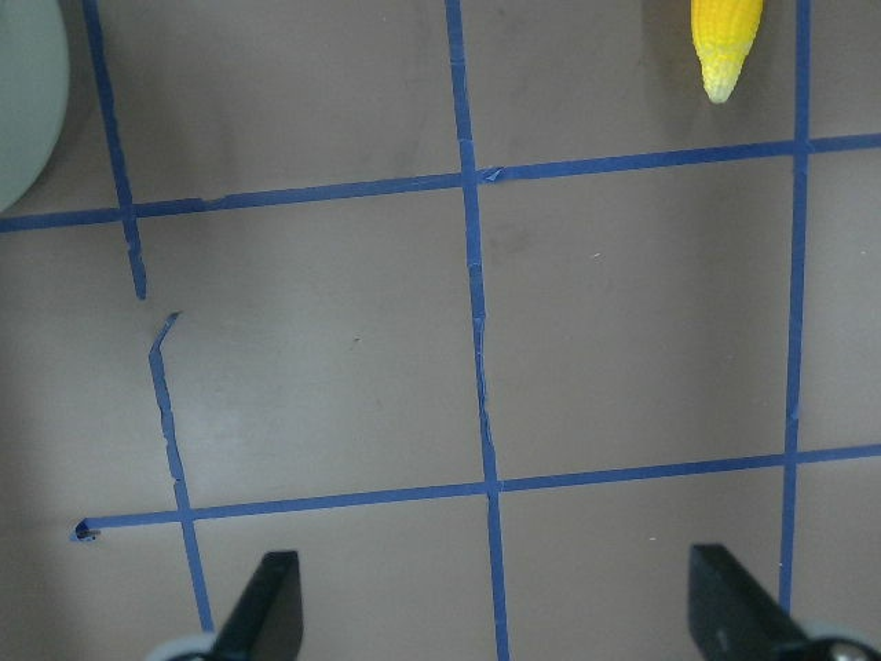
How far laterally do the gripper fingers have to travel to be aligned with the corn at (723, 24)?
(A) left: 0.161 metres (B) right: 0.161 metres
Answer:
B
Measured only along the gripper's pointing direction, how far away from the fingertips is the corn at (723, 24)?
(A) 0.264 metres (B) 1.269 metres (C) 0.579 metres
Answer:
A
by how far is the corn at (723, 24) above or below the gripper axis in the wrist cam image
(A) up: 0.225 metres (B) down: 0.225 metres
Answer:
A
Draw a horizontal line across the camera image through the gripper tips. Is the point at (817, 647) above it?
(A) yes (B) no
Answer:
B
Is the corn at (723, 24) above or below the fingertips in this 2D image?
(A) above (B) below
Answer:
A
